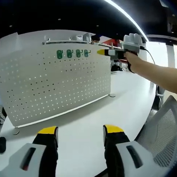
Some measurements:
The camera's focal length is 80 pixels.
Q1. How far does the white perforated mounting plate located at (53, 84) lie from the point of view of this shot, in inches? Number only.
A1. 13.5

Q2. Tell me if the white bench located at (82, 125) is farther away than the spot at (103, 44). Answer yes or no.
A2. No.

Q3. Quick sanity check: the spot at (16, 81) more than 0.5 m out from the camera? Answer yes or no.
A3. No.

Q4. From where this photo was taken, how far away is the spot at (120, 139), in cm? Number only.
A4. 6.8

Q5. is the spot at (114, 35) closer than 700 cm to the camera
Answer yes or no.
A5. Yes.

